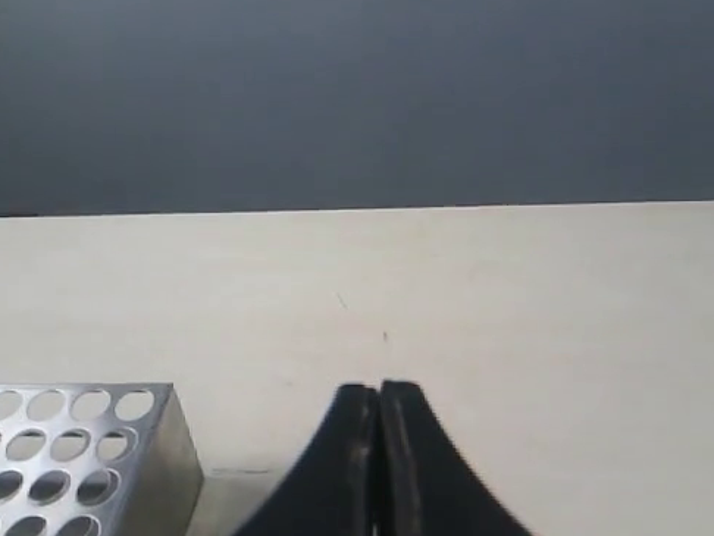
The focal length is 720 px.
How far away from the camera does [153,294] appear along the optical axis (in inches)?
24.91

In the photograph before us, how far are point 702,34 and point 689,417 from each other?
1.725 feet

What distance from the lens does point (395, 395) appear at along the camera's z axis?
111 mm

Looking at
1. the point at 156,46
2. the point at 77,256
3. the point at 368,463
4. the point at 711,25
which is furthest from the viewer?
the point at 156,46

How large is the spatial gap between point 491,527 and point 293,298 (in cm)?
54.0

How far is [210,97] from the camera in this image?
96.4cm

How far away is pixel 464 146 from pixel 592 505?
23.56 inches

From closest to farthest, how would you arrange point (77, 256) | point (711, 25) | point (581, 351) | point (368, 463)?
point (368, 463) < point (581, 351) < point (77, 256) < point (711, 25)

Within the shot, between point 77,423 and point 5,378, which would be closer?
point 77,423

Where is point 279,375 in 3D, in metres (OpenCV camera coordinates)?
(-0.057, 0.079, 0.543)

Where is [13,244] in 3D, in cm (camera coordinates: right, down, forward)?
(-32.9, -2.3, 71.4)

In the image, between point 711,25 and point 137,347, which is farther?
point 711,25

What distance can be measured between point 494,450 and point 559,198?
585 millimetres

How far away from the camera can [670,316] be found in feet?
1.806

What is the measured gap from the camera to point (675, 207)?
66.2 centimetres

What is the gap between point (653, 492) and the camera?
0.435 m

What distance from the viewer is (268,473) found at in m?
0.476

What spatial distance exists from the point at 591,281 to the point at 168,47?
623 millimetres

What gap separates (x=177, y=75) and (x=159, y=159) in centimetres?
14.0

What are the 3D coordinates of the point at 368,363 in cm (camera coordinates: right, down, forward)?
(0.8, 7.1, 54.3)

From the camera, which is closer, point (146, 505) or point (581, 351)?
point (146, 505)

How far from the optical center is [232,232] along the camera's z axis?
2.299 feet

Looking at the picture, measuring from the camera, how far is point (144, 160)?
41.27 inches
